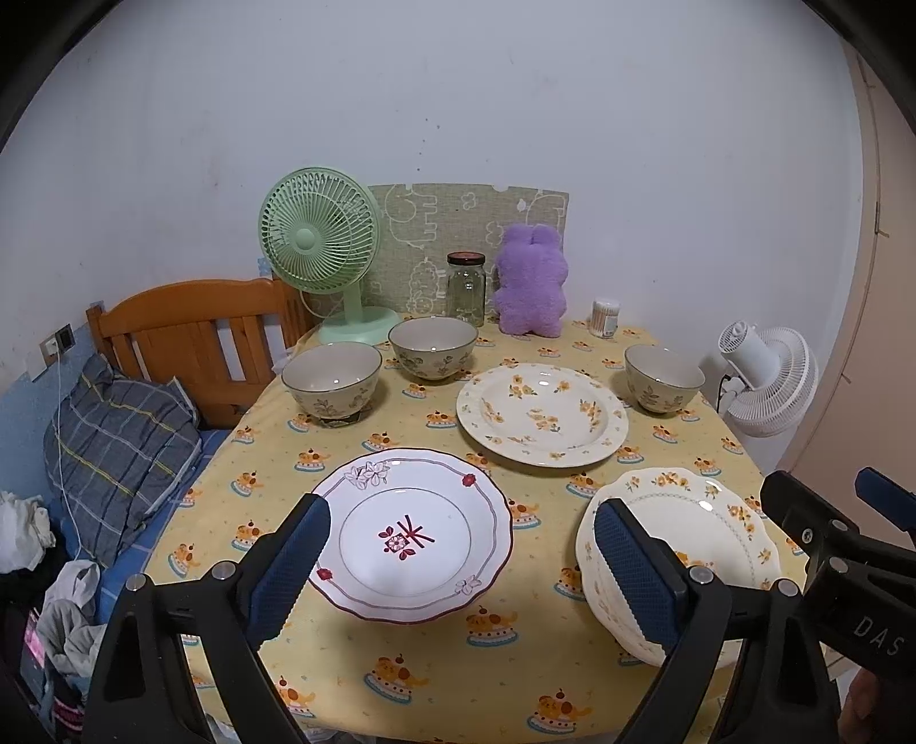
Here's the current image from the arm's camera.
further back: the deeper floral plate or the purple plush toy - The purple plush toy.
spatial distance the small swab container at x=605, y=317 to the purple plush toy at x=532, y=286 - 17 cm.
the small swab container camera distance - 65 cm.
